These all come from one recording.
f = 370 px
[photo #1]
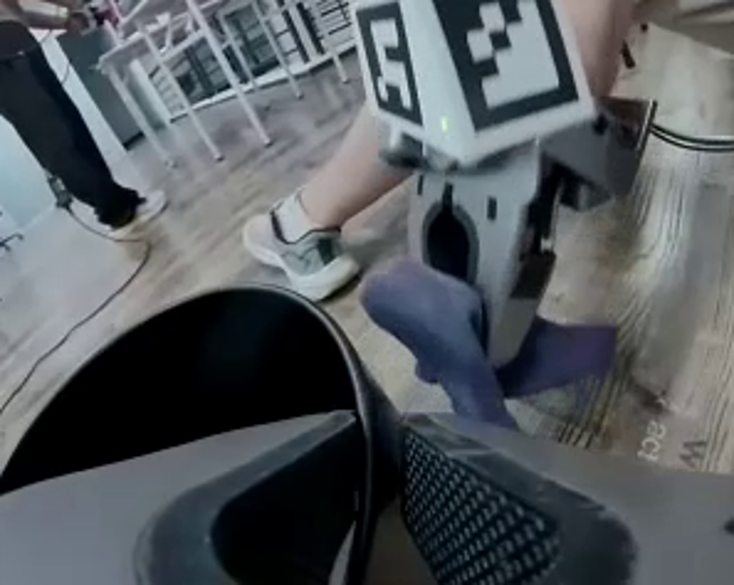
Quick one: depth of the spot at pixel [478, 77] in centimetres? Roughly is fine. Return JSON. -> {"value_cm": 11}
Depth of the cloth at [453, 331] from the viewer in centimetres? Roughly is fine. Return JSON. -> {"value_cm": 17}
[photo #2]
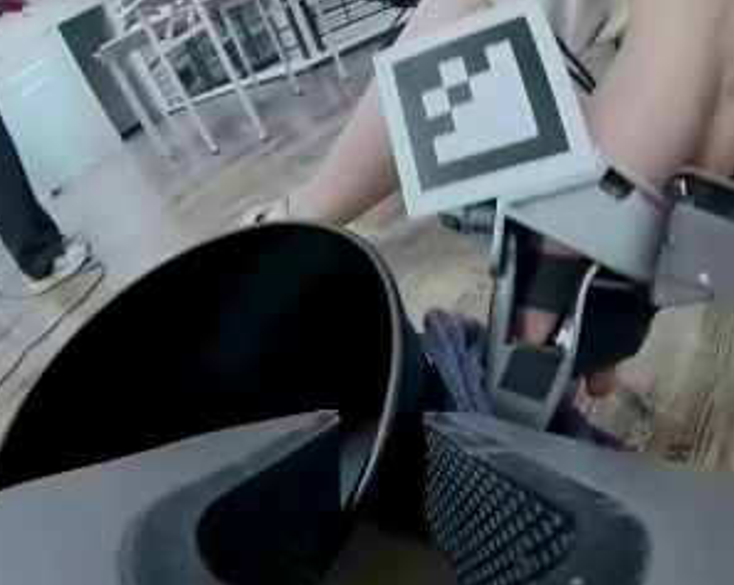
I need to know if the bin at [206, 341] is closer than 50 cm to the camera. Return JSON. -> {"value": true}
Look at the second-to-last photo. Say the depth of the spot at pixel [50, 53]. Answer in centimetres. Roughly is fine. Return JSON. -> {"value_cm": 352}
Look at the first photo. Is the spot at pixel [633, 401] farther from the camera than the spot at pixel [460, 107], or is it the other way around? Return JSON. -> {"value": "spot at pixel [633, 401]"}
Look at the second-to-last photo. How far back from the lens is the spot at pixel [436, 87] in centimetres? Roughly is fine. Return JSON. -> {"value_cm": 11}
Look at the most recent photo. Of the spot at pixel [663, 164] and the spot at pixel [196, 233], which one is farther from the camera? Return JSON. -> {"value": "spot at pixel [196, 233]"}
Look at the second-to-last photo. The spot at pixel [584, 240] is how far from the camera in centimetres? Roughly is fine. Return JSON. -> {"value_cm": 45}
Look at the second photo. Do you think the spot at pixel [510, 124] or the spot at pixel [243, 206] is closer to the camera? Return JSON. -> {"value": "spot at pixel [510, 124]"}
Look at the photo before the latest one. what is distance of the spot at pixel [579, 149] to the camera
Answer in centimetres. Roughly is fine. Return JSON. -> {"value_cm": 13}
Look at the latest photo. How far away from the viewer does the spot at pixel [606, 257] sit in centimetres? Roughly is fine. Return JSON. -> {"value_cm": 10}
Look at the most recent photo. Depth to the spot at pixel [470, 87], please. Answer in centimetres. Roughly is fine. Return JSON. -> {"value_cm": 11}
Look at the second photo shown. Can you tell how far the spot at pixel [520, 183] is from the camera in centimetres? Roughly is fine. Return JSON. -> {"value_cm": 11}
